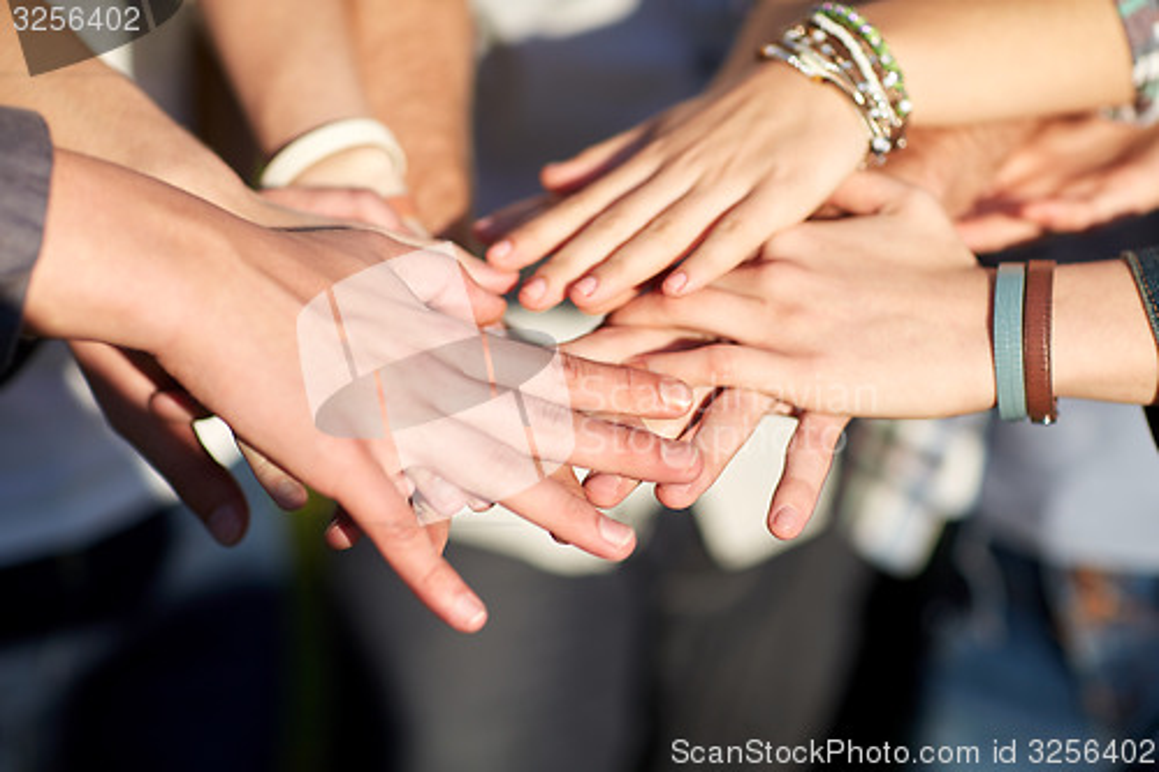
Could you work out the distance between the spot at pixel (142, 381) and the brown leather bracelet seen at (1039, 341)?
337 millimeters.
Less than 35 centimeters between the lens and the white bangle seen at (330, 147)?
No.
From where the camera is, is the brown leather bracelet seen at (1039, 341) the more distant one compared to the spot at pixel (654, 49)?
No.
